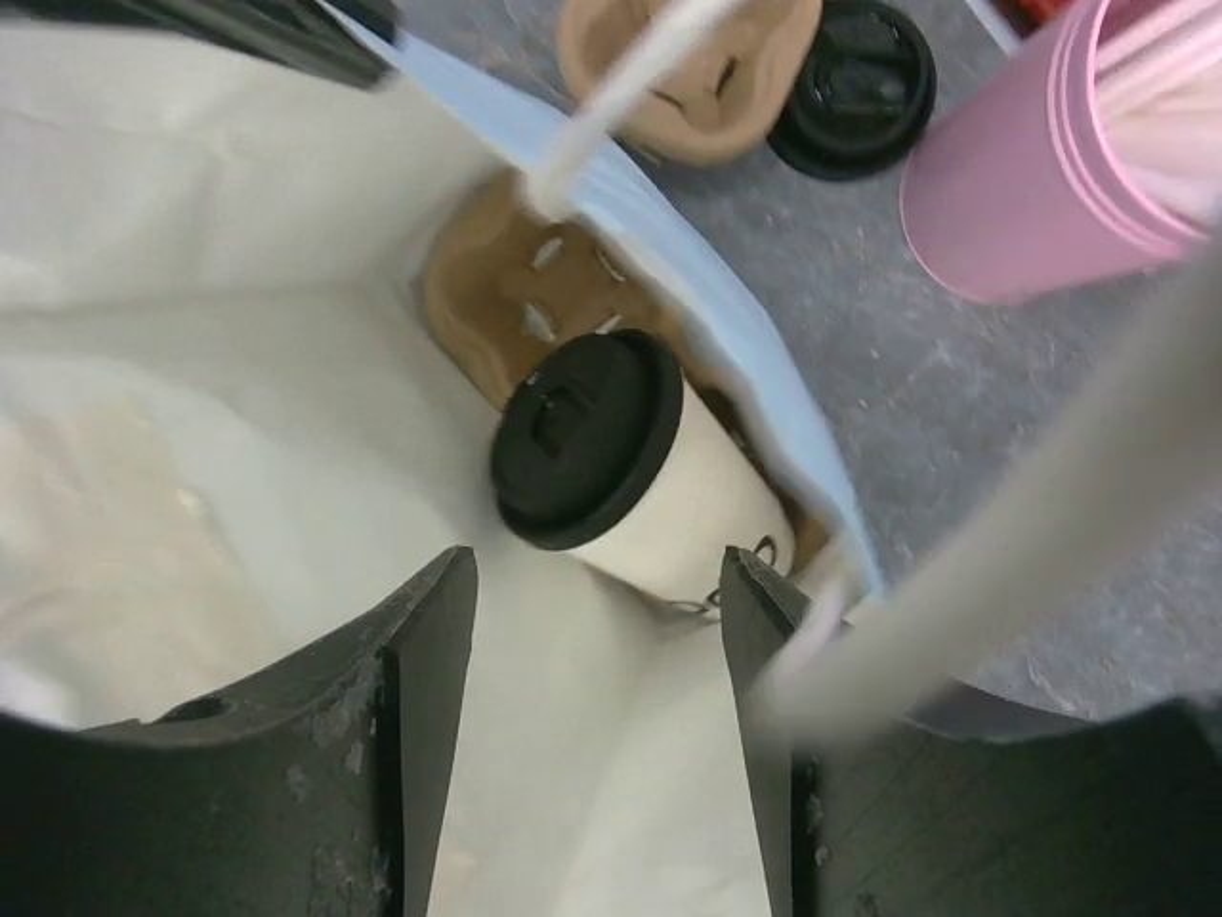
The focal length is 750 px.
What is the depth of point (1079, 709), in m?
0.403
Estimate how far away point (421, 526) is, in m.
0.261
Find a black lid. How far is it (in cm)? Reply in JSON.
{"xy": [587, 430], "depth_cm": 25.5}
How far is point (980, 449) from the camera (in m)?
0.392
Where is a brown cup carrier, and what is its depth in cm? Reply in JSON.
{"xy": [718, 104], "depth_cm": 36.2}
